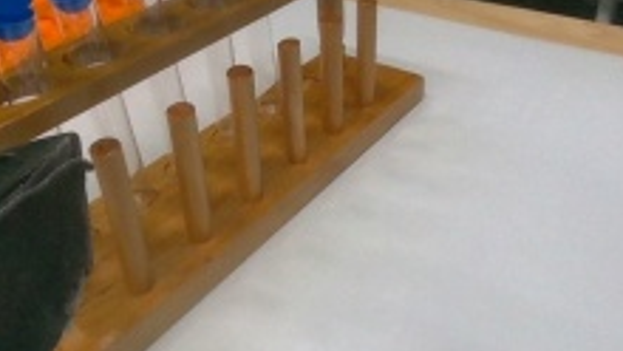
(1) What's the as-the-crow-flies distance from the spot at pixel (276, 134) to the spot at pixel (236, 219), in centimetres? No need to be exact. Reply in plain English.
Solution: Measured in 3D, the distance from the spot at pixel (276, 134) to the spot at pixel (236, 219) is 6 centimetres.
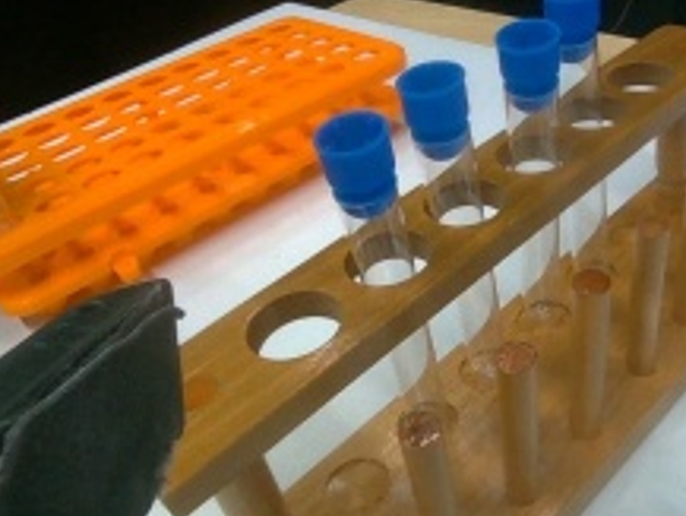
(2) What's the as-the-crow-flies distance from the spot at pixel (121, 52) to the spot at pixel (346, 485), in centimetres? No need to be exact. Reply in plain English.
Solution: Measured in 3D, the distance from the spot at pixel (121, 52) to the spot at pixel (346, 485) is 112 centimetres.
